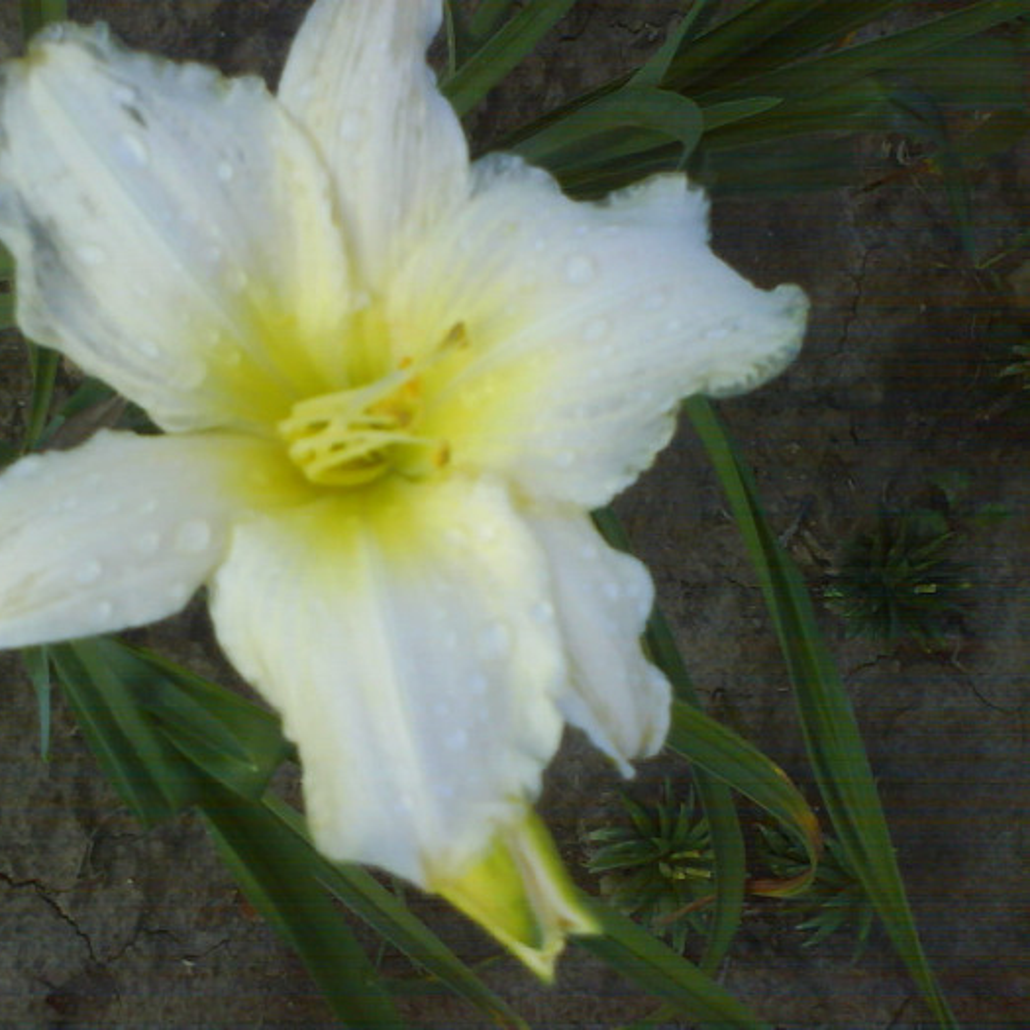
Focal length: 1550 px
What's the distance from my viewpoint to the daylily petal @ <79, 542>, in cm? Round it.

The depth of the daylily petal @ <79, 542> is 23 centimeters.

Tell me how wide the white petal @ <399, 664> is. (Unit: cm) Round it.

The physical width of the white petal @ <399, 664> comes out to 4 centimeters.

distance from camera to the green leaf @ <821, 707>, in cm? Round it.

The estimated depth of the green leaf @ <821, 707> from the camera is 32 centimeters.

